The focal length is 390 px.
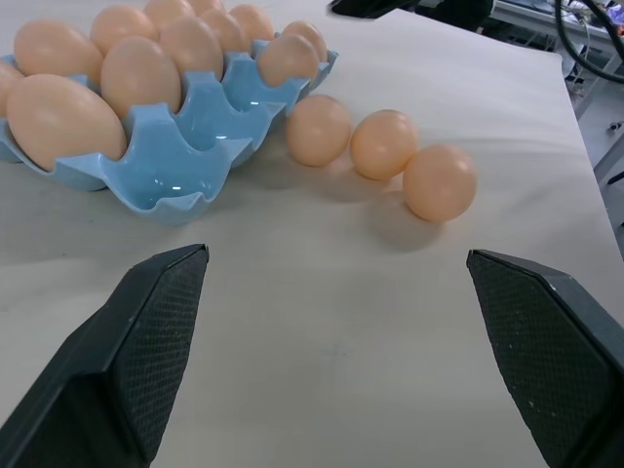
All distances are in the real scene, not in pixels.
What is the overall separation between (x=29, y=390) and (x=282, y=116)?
0.19 meters

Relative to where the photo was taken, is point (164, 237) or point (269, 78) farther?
point (269, 78)

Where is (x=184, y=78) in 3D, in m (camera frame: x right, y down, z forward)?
(-0.070, -0.088, 0.212)

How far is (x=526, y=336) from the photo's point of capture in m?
0.08

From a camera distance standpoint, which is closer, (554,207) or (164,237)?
(164,237)

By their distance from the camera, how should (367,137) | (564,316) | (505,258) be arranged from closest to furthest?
(564,316) < (505,258) < (367,137)

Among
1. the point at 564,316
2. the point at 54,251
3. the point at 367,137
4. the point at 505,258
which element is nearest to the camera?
the point at 564,316

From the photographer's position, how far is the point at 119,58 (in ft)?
0.63

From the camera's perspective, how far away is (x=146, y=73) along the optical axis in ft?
0.63

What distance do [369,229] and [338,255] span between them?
0.03m

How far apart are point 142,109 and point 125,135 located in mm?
15

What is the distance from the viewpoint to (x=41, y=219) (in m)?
0.17

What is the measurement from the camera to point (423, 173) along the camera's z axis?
0.675ft

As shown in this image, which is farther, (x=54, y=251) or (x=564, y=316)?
(x=54, y=251)

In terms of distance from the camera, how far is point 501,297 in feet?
0.28

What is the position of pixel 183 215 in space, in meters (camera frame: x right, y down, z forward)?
(-0.053, -0.008, 0.159)

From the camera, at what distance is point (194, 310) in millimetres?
93

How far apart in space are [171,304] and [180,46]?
0.20 meters

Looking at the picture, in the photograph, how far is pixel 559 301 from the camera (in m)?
0.07

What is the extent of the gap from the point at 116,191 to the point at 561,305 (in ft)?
0.50

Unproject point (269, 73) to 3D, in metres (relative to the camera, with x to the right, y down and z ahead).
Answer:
(-0.027, -0.106, 0.250)

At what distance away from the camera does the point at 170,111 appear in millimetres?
188

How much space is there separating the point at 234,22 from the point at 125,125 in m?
0.13
